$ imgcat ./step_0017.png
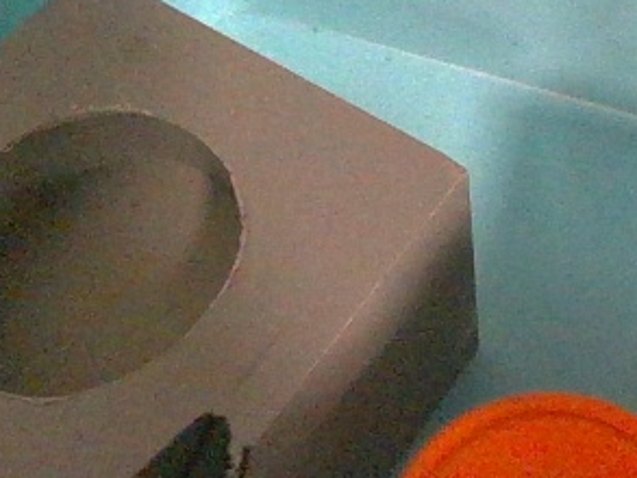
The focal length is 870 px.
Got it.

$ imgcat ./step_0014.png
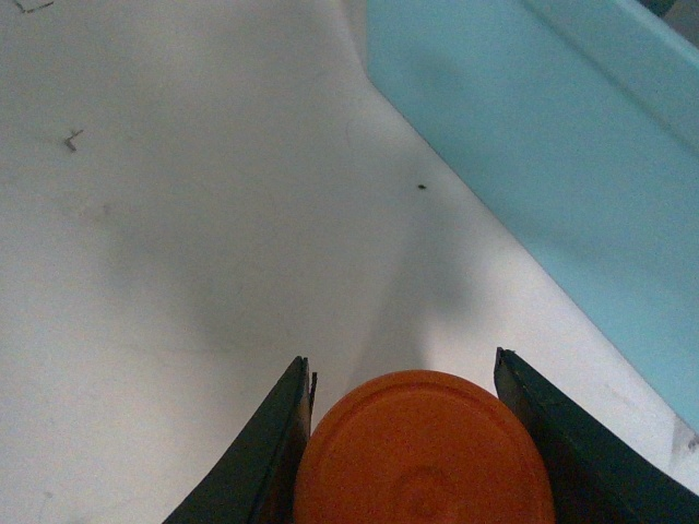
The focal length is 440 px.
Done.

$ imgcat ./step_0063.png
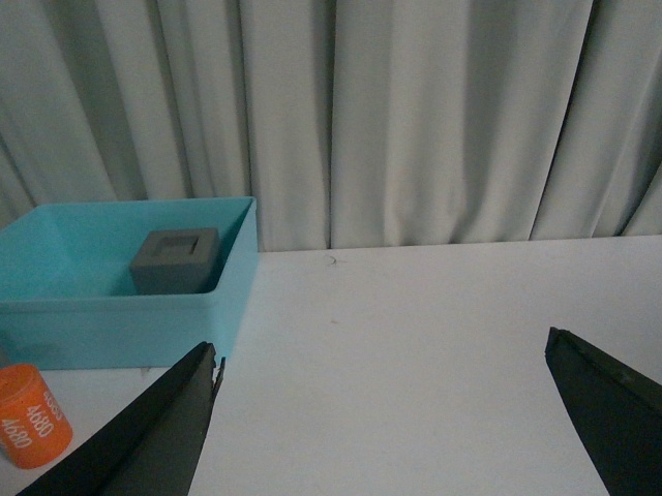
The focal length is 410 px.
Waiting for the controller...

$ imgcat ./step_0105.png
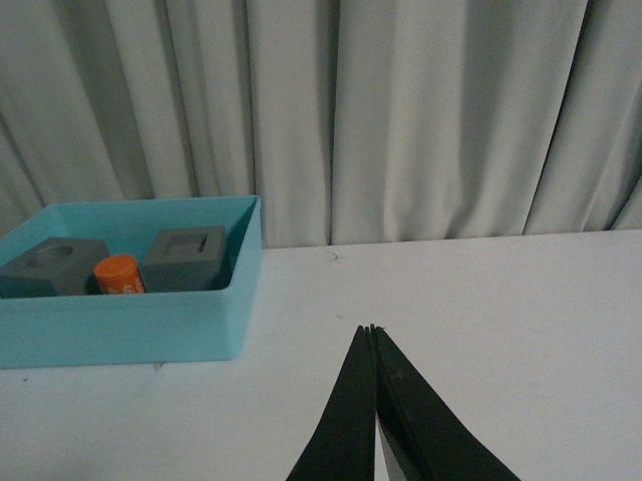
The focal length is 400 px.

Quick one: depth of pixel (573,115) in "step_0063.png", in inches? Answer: Estimated at 21.6 in.
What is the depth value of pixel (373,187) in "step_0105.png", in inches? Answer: It's roughly 23.8 in from the lens.
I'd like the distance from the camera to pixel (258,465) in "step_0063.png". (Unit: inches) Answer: I'd estimate 14.0 in.
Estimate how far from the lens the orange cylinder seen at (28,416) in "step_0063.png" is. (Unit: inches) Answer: The camera is 13.1 in from the orange cylinder seen at (28,416) in "step_0063.png".
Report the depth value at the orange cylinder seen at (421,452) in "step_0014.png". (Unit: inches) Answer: Maybe 2.9 in.
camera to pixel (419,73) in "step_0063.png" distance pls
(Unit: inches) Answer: 20.6 in, roughly.
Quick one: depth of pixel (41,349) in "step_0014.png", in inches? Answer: It's 6.5 in away.
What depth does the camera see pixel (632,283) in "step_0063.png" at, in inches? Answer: I'd estimate 22.4 in.
